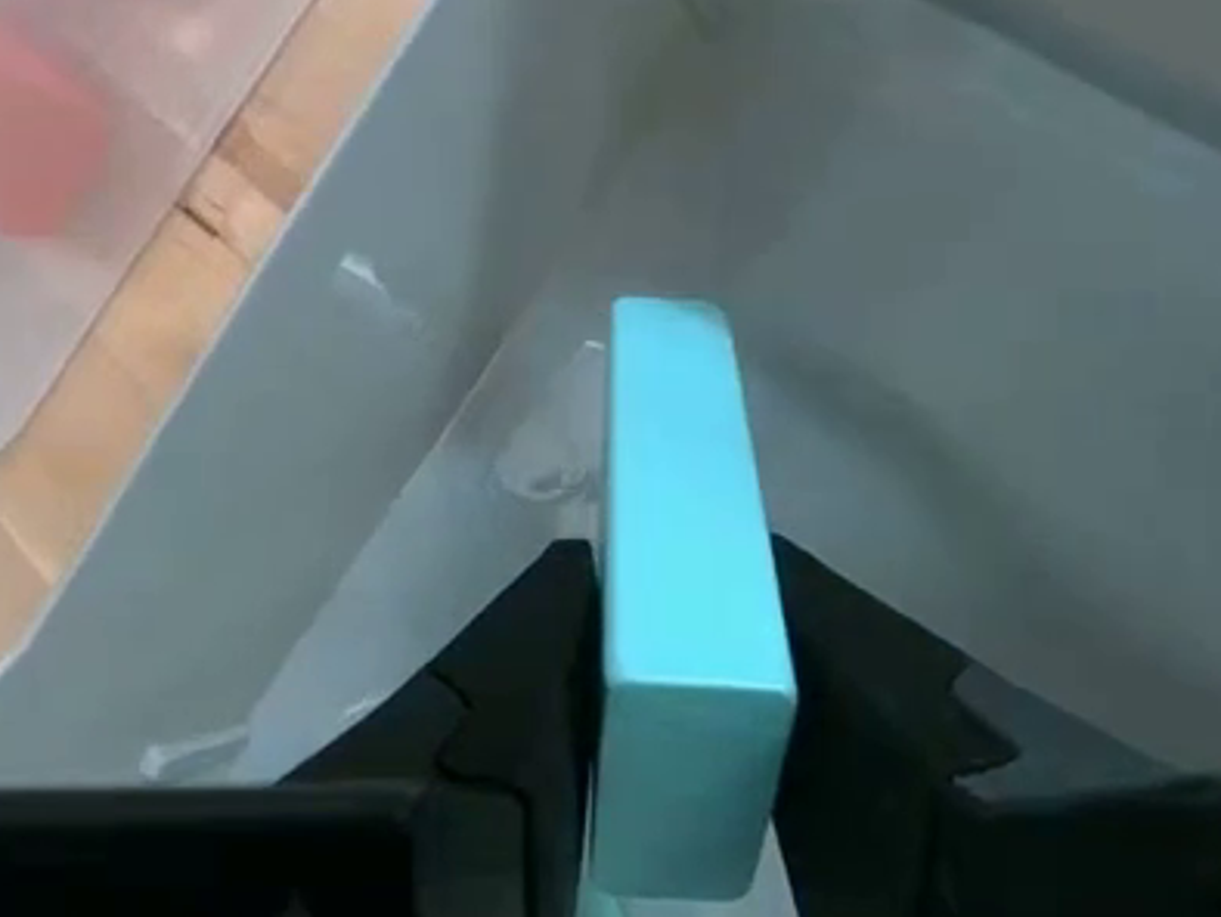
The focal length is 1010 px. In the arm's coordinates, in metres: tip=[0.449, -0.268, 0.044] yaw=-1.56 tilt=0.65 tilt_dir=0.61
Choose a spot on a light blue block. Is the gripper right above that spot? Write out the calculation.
Light blue block: pixel (677, 574)
Spot straight below the gripper: (677, 576)
Offset right in the picture: about 0.007 m
Offset up in the picture: about 0.001 m
Picture right, in the arm's axes = (cos(yaw), sin(yaw)) = (cos(-1.56), sin(-1.56)) = (0.011, -1.000)
Picture up, in the arm's axes = (-sin(yaw), cos(yaw)) = (1.000, 0.011)
Move = offset right * picture right + offset up * picture up = 0.007 * (0.011, -1.000) + 0.001 * (1.000, 0.011) = (0.001, -0.007) m
Target = tip + move = (0.449, -0.268) + (0.001, -0.007) = (0.450, -0.275) m
Length of the move = sqrt(0.001^2 + (-0.007)^2) = 0.007 m
Lined up (within 0.02 m)? 0.007 < 0.02, so yes
